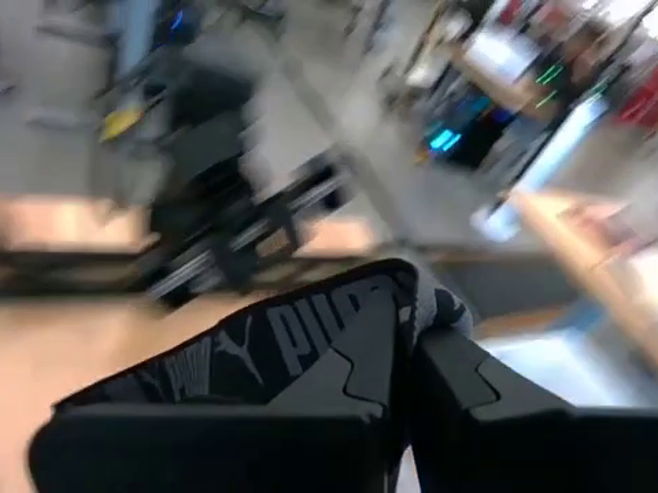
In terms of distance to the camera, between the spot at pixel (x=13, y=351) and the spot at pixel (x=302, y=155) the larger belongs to the spot at pixel (x=302, y=155).
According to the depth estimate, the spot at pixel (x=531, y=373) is 0.5 metres from the camera.
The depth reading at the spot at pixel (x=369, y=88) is 3.7 metres.
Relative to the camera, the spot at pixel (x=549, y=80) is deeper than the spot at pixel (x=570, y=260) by 1.9 metres.
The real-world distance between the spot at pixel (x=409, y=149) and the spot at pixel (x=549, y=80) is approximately 1.0 metres.
